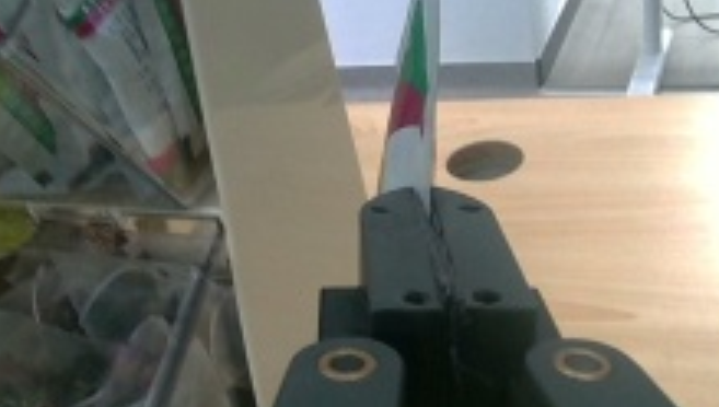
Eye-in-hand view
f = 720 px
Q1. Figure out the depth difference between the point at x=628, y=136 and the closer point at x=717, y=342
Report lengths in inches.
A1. 5.8 inches

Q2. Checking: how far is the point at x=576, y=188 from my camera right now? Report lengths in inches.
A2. 16.3 inches

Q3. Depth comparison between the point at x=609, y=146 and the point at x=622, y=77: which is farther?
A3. the point at x=622, y=77

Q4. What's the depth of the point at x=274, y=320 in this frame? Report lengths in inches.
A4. 10.1 inches

